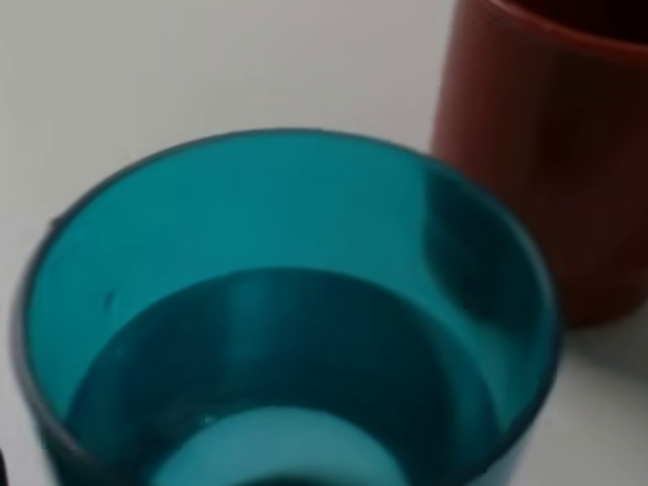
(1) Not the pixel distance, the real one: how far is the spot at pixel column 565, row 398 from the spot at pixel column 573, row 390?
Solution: 0.4 cm
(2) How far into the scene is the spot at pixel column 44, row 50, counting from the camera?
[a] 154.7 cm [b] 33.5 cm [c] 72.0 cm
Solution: b
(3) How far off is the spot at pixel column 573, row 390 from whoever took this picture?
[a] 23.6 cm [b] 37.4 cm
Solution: a
